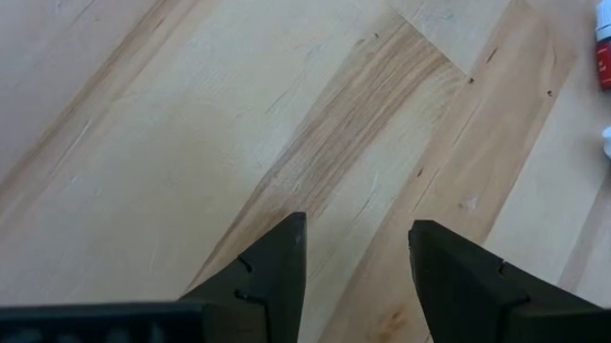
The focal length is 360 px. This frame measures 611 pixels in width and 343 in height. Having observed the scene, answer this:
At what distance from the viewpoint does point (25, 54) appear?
0.332ft

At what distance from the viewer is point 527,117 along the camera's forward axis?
5.78 inches

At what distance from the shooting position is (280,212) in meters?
0.118

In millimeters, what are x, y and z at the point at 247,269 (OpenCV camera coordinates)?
(-11, 19, 71)

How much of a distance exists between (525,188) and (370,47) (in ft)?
0.287

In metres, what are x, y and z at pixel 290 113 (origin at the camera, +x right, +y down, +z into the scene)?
(-0.005, -0.019, 0.120)

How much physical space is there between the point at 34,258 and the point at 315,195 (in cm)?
8.0

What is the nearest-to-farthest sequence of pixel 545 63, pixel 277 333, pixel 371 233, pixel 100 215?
pixel 277 333 → pixel 100 215 → pixel 371 233 → pixel 545 63

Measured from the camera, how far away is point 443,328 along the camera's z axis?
81 millimetres

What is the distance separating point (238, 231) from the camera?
0.115m

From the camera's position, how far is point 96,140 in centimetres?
10.5

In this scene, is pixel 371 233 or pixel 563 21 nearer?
pixel 371 233

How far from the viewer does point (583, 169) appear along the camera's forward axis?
0.155 m

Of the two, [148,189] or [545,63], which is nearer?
[148,189]

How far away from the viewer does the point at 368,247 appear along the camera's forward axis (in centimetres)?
12.6

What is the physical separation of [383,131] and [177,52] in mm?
72

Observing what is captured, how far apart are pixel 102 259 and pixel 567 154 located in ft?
0.597

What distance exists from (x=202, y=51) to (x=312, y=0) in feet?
0.135

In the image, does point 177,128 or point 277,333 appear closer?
point 277,333

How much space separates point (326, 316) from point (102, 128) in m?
0.090

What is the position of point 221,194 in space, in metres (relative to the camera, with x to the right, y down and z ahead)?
(-0.026, 0.007, 0.114)

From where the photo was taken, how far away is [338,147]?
0.124m

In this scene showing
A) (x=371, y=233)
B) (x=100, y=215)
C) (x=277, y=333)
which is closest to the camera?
(x=277, y=333)
